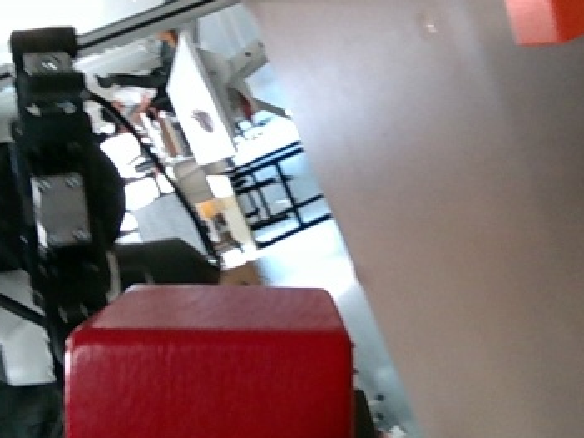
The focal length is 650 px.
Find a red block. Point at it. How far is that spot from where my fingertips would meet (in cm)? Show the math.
Where the fingertips would meet: pixel (233, 423), depth ≈ 16.4 cm
Red block: pixel (210, 393), depth ≈ 11.6 cm
Forward = object depth - fingertip depth = 11.6 - 16.4 = -4.8 cm
Right of the fingertips ≈ -0.1 cm
Down from the fingertips ≈ -2.3 cm
Distance = sqrt(forward^2 + right^2 + down^2) = sqrt((-4.8)^2 + (-0.1)^2 + (-2.3)^2) = 5.3 cm
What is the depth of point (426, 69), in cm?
70.9
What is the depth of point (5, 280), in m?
0.275
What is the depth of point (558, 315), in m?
0.653
